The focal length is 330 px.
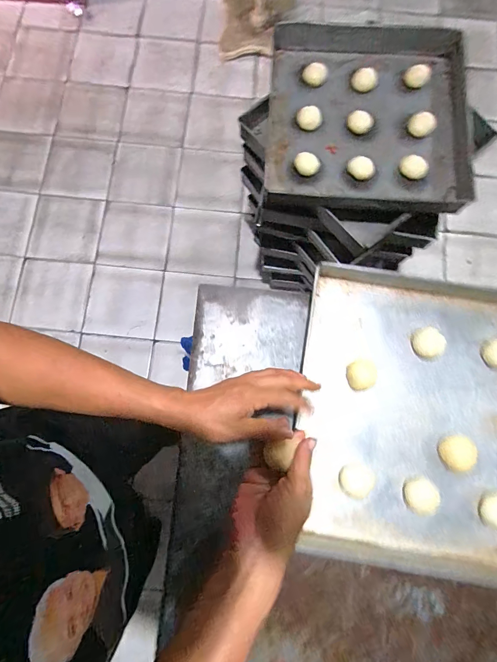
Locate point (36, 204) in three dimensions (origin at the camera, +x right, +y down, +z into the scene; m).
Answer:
(-0.944, -0.561, 1.478)

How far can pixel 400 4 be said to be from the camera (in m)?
1.776

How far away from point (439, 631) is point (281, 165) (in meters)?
0.938

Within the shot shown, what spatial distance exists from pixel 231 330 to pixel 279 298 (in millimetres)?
110

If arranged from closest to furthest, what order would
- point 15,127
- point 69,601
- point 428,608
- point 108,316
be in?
1. point 69,601
2. point 428,608
3. point 108,316
4. point 15,127

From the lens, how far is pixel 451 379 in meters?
0.606

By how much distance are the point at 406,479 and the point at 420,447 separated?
0.194 feet

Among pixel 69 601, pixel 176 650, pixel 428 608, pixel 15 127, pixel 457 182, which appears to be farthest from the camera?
pixel 15 127

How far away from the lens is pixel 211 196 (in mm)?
1481

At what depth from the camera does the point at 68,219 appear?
148.6 centimetres

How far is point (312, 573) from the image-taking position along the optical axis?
54.8 cm

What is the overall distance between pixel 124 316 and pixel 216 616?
1.236 metres

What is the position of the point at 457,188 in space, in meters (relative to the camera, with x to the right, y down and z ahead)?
(0.485, -0.330, 0.770)

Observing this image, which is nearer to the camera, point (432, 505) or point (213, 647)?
point (213, 647)

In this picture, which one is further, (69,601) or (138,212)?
(138,212)

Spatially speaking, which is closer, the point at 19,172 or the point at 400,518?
the point at 400,518

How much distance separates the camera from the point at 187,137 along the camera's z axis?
152.4 centimetres

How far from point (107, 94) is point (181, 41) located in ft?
1.492

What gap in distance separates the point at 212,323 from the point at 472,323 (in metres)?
0.478

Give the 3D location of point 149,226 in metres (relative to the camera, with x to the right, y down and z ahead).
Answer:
(-0.428, -0.453, 1.437)

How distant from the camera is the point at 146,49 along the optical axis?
1594mm

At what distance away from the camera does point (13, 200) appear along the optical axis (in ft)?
4.797

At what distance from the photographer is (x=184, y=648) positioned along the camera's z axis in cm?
29.2
